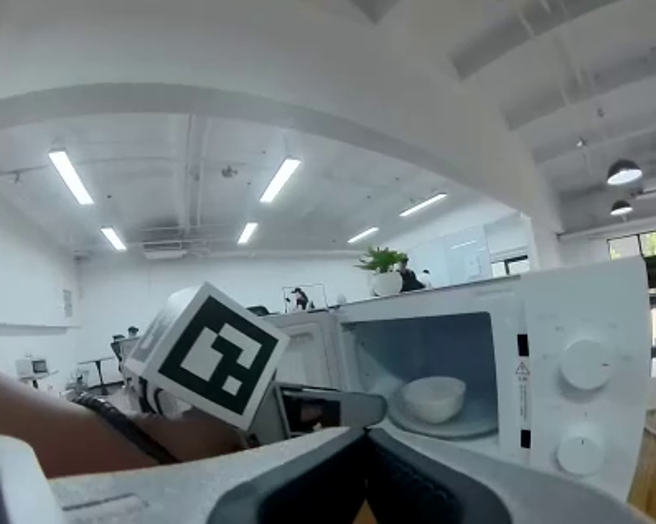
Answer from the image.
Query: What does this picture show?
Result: A wide-angle view of a bright white room, with a gripper and a person's arm in front of an open microwave.
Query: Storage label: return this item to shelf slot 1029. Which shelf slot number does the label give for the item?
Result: Slot 1029
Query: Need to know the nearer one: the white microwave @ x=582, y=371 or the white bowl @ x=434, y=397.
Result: the white microwave
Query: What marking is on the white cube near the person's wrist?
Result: It has a black and white square marker pattern.
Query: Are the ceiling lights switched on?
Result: Yes, they are on.
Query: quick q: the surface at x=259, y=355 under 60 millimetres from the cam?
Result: no
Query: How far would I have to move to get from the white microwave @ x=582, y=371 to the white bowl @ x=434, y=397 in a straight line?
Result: 256 millimetres
